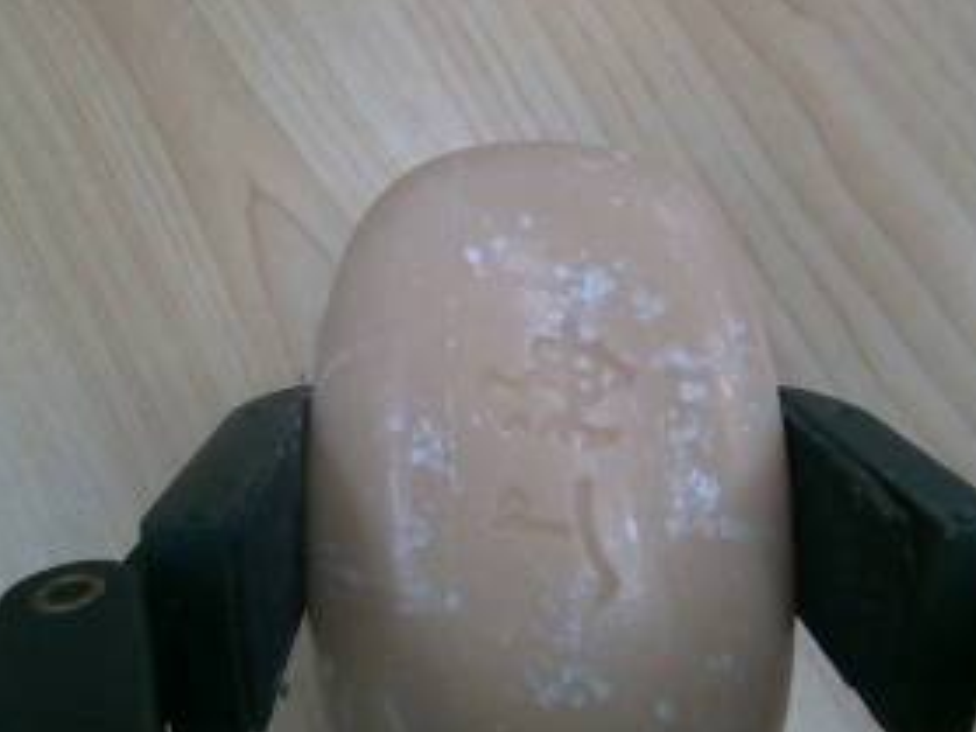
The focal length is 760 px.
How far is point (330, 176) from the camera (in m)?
0.155
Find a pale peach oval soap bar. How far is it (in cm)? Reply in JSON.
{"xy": [550, 534], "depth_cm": 7.5}
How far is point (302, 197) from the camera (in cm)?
15.3
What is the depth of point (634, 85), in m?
0.164
